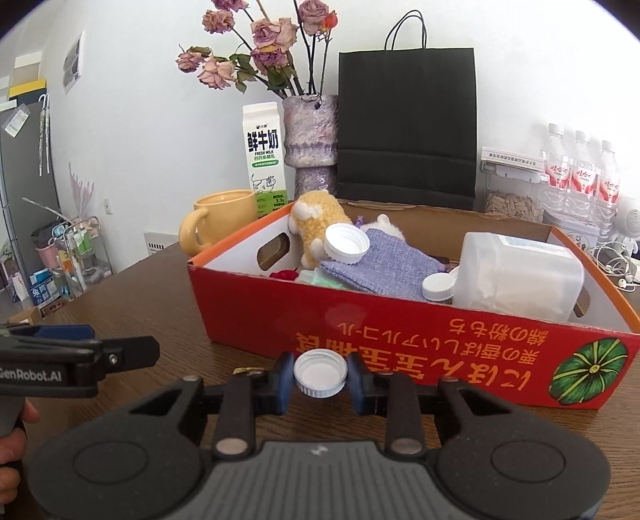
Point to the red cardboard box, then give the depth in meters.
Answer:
(400,340), 0.165 meters

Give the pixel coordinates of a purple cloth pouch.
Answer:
(384, 266)

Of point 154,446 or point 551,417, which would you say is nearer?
point 154,446

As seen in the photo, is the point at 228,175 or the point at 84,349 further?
the point at 228,175

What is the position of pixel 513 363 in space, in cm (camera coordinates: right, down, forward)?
(11.3, 4.4, 14.3)

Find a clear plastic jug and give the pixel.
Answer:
[520,276]

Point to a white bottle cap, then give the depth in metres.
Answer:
[320,378], 0.122 metres

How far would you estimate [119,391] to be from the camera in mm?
183

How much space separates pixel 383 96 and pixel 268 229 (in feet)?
1.142

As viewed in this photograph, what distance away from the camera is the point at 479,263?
0.160 metres

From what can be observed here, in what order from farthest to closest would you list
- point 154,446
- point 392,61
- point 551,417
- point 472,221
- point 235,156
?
1. point 235,156
2. point 392,61
3. point 472,221
4. point 551,417
5. point 154,446

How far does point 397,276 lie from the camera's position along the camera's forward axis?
0.265 meters

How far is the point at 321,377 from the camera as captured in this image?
122 millimetres

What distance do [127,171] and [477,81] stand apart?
1320 millimetres

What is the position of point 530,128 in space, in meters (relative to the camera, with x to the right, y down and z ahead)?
(0.407, -0.311, 0.406)

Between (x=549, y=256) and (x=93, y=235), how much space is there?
1881mm

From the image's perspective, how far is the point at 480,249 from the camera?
6.36 inches

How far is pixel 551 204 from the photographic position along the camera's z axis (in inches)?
16.37

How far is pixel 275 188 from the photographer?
22.12 inches

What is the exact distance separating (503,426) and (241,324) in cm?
18.4

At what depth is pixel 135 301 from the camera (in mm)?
305

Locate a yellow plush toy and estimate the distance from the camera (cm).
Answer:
(316, 224), 29.9 cm
